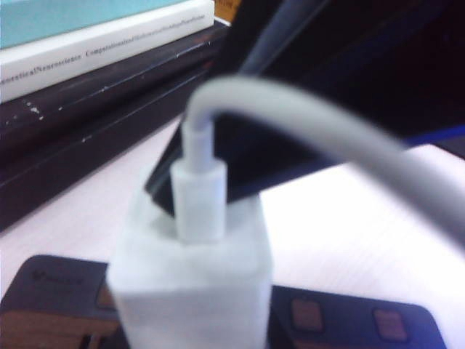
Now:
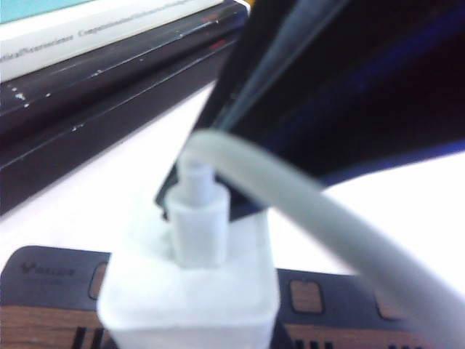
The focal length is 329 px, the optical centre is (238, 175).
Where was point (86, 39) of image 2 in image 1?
[91, 59]
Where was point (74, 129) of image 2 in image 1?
[83, 140]
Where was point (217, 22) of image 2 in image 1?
[209, 43]
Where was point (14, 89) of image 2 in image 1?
[28, 104]
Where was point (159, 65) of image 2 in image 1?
[158, 82]
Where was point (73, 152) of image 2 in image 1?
[81, 163]
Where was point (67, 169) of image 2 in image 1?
[75, 179]
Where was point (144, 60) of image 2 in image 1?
[145, 78]
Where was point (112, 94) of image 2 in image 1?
[116, 109]
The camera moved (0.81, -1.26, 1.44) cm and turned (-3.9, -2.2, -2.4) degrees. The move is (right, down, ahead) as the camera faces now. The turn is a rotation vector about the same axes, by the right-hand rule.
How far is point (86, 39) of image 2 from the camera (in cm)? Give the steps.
In image 1: (91, 59)
Lens distortion: small
Without the rotation = (91, 59) rotated by (3.9, 2.2, 2.4) degrees = (108, 29)
Disparity in x = 108 − 86 = 22 px
Pixels from centre = 108 − 238 = -130 px
Depth = (focal length × move right − pixels from centre × move ahead) ÷ disparity = (329 × 0.81 − (-130) × 1.44) ÷ 22 = (266.49 − (-187.2)) ÷ 22 = 453.69 ÷ 22 = 20.6 cm
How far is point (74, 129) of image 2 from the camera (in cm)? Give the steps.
In image 1: (83, 140)
Lens distortion: small
Without the rotation = (83, 140) rotated by (3.9, 2.2, 2.4) degrees = (99, 112)
Disparity in x = 99 − 74 = 25 px
Pixels from centre = 99 − 238 = -139 px
Depth = (focal length × move right − pixels from centre × move ahead) ÷ disparity = (329 × 0.81 − (-139) × 1.44) ÷ 25 = (266.49 − (-200.16)) ÷ 25 = 466.65 ÷ 25 = 18.7 cm
